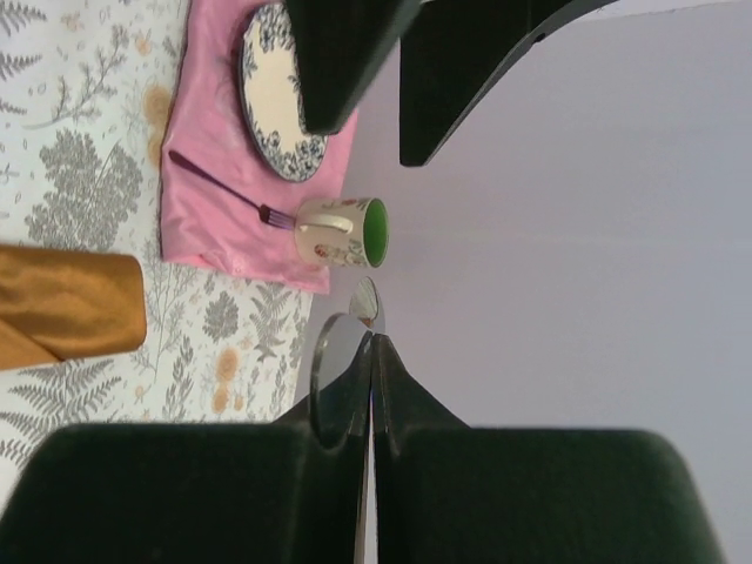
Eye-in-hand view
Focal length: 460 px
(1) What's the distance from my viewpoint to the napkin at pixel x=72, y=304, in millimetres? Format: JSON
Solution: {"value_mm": 338}
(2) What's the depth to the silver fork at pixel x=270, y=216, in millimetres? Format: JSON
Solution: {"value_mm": 603}
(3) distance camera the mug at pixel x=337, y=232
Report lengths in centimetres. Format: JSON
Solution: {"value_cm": 63.3}
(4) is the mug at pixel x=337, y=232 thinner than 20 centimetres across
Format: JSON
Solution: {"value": true}
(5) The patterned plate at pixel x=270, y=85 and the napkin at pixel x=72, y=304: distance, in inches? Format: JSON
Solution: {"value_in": 14.5}
